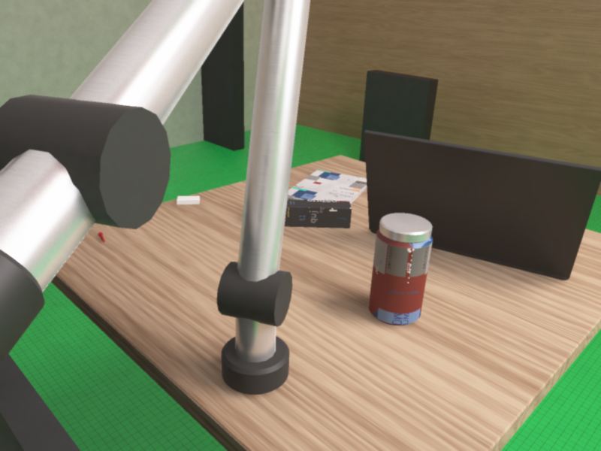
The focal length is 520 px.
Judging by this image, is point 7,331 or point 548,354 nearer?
point 7,331

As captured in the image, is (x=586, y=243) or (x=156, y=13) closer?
(x=156, y=13)

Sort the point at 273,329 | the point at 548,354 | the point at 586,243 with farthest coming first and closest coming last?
1. the point at 586,243
2. the point at 548,354
3. the point at 273,329

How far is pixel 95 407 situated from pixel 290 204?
0.998 metres

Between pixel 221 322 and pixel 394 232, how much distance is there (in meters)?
0.261

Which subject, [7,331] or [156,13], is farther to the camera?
[156,13]

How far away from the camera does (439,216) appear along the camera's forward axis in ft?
2.895

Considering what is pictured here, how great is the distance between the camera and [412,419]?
554 mm

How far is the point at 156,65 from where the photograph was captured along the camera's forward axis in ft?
0.924

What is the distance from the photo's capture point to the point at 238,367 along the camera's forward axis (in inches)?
22.31

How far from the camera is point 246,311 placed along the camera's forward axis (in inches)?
21.34

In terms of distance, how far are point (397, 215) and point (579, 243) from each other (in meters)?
0.309

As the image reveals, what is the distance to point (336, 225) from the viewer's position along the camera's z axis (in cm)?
99.8

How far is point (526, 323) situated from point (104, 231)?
0.724 metres

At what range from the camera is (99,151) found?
225 mm

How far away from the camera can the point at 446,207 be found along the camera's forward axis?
33.98 inches

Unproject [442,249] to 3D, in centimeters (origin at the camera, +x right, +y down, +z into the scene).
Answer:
(25.6, 4.2, 92.7)

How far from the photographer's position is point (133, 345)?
0.652 meters

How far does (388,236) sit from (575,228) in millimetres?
317

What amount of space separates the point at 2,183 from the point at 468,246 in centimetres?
79.6

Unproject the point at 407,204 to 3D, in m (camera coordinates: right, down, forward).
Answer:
(0.186, -0.036, 0.899)

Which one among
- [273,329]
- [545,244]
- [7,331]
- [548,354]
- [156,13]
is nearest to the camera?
[7,331]

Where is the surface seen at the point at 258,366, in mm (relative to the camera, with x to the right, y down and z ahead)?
(-47, 155, 569)
